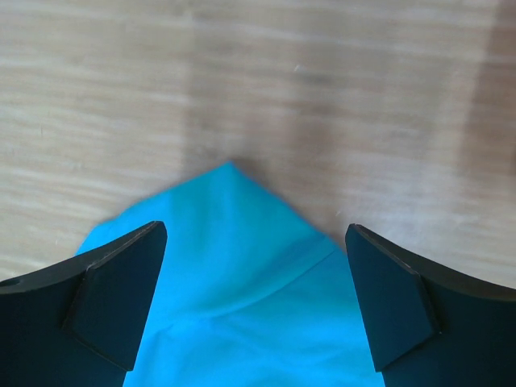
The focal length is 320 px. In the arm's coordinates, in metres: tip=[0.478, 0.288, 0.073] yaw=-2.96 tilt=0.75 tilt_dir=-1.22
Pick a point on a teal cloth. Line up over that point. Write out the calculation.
Teal cloth: pixel (255, 306)
Where the gripper would land: (267, 211)
Offset right in the image ~ -0.008 m
Offset up in the image ~ -0.065 m
Image right, in the arm's axes = (cos(yaw), sin(yaw)) = (cos(-2.96), sin(-2.96)) = (-0.984, -0.181)
Image up, in the arm's axes = (-sin(yaw), cos(yaw)) = (0.181, -0.984)
Move = offset right * image right + offset up * image up = -0.008 * (-0.984, -0.181) + (-0.065) * (0.181, -0.984) = (-0.004, 0.065) m
New position = tip + move = (0.478, 0.288) + (-0.004, 0.065) = (0.474, 0.353) m
Length of the move = sqrt((-0.004)**2 + 0.065**2) = 0.065 m
Already lined up (within 0.02 m)? 0.065 >= 0.02, so no
